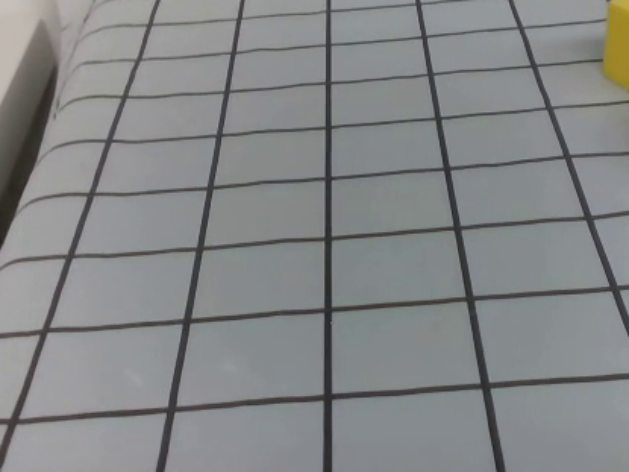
From where this photo was taken, how far away is the spot at [235, 161]? Report lengths in mm. Just the number. 420
The spot at [134, 434] and the spot at [566, 94]: distance? Report lengths in mm. Just the number. 263
Depth check: is the spot at [134, 434] in front of the spot at [150, 163] from the camera's point of view? True or false? true
How far from the camera would you say the spot at [214, 137] is? Report lengths in mm. Just the number. 440
